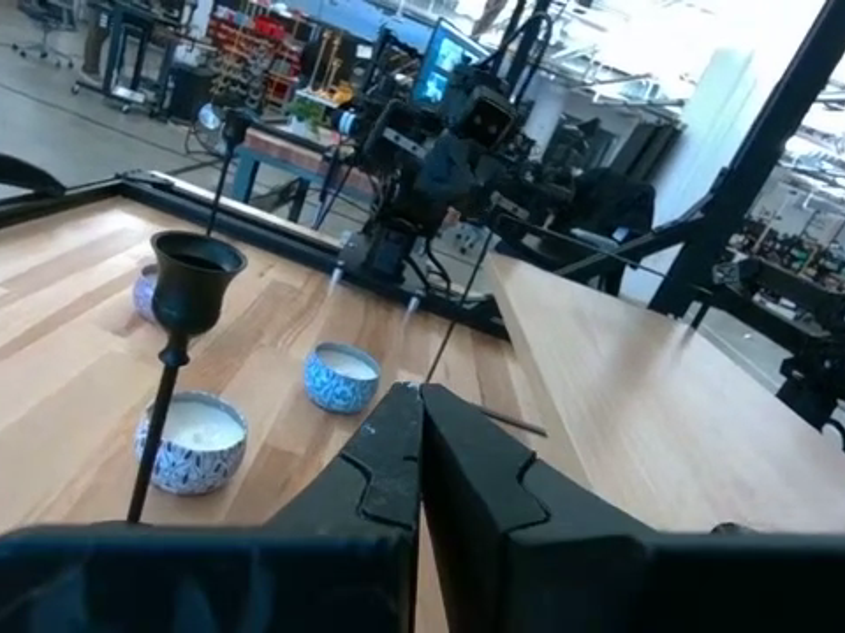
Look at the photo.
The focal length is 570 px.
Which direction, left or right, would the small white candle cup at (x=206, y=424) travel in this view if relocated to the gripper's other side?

right

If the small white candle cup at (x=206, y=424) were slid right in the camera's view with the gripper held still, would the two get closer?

yes

